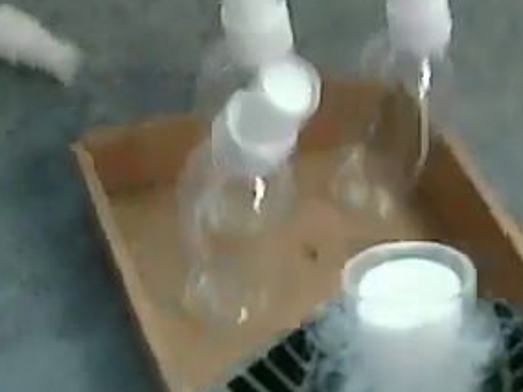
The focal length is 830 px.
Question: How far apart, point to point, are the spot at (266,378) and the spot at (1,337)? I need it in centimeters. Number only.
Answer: 24.0

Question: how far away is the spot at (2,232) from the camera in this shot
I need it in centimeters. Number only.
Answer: 36.2

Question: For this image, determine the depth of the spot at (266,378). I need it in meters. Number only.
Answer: 0.118

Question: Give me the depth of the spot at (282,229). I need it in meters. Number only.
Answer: 0.373

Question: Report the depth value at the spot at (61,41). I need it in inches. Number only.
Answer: 16.3

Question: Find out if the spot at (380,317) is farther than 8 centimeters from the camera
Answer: yes

